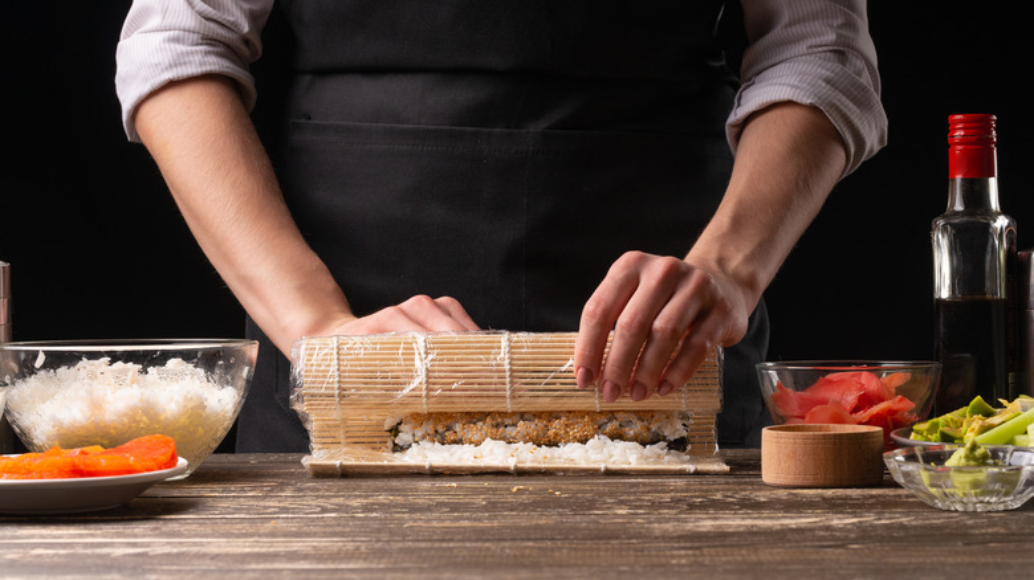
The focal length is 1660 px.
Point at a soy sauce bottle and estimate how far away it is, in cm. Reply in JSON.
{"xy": [973, 273], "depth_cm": 115.4}
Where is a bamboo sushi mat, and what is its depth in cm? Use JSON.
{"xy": [463, 383], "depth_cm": 108.7}
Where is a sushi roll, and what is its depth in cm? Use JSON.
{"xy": [540, 427], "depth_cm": 109.8}
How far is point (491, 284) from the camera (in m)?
1.382
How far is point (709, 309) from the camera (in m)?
1.115
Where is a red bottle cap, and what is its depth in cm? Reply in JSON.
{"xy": [972, 146], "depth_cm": 114.2}
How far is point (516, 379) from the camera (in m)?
1.085
